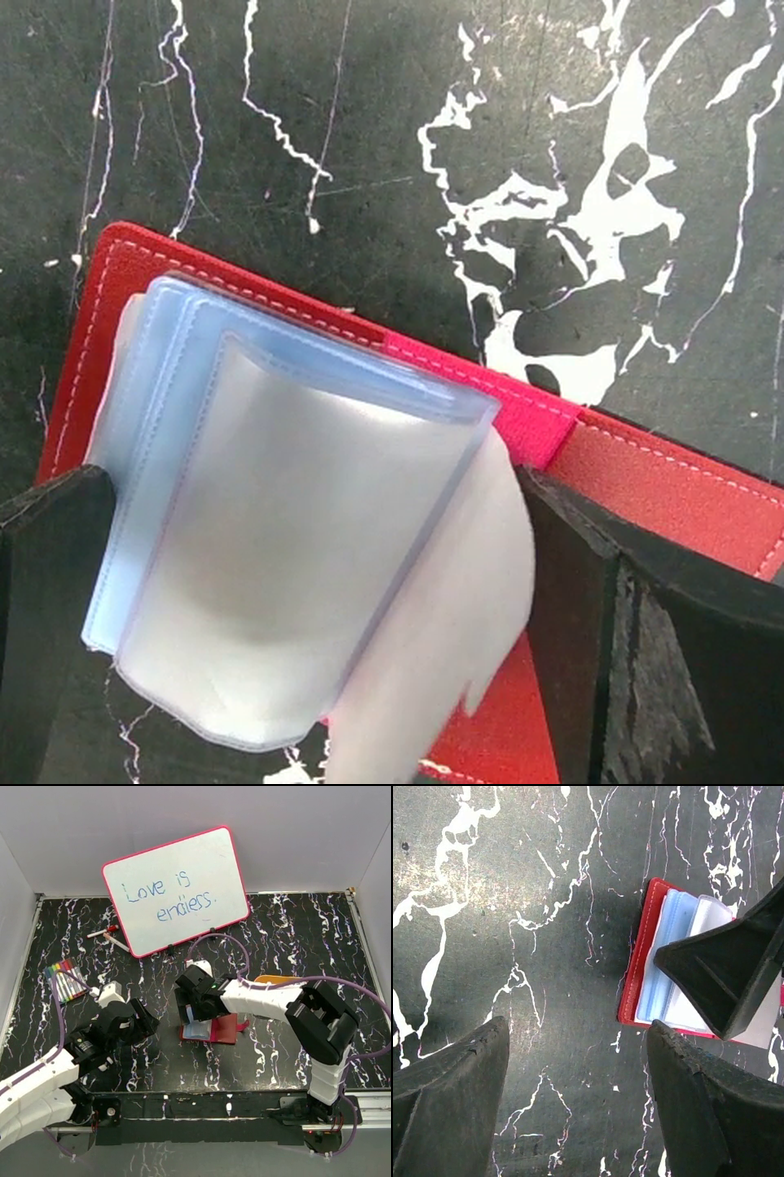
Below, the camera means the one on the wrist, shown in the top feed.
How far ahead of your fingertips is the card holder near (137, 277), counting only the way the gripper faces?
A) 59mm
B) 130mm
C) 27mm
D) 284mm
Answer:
C
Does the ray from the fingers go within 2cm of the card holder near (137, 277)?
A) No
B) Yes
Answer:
A
